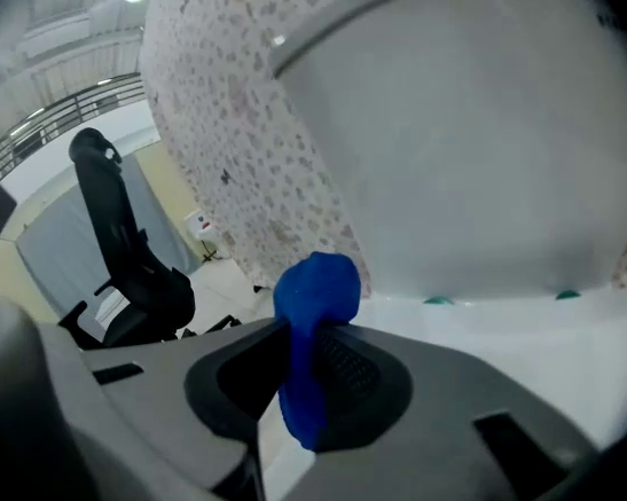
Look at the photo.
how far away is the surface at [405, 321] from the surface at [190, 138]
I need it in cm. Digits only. 93.4
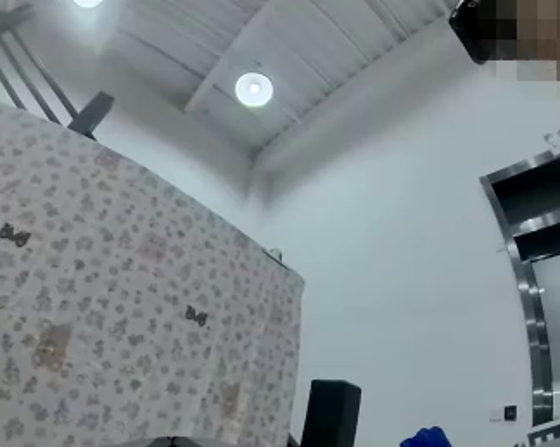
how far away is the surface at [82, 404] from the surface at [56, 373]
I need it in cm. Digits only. 10.0
